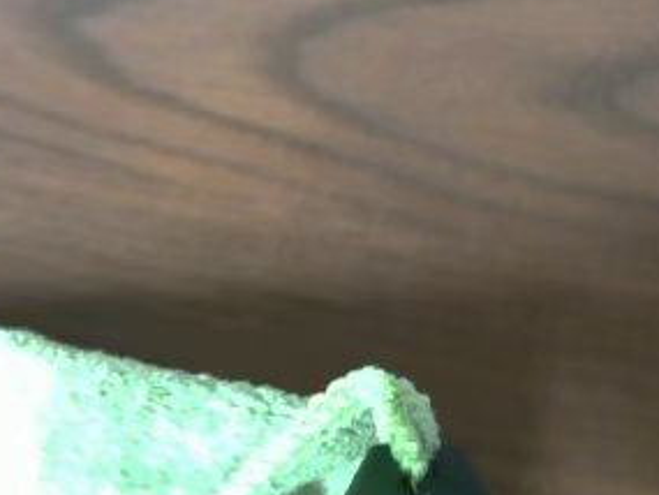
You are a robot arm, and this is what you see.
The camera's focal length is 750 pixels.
1. For this image, determine the depth of pixel column 378, row 320.
a: 219 mm
b: 461 mm
a: 219 mm
2. Say the depth of pixel column 269, row 373.
a: 220 mm
b: 341 mm
c: 142 mm
d: 92 mm
a: 220 mm
3. Would you say pixel column 156, row 28 is behind pixel column 643, row 294, depth-wise, from the camera's view?
a: No
b: Yes
b: Yes
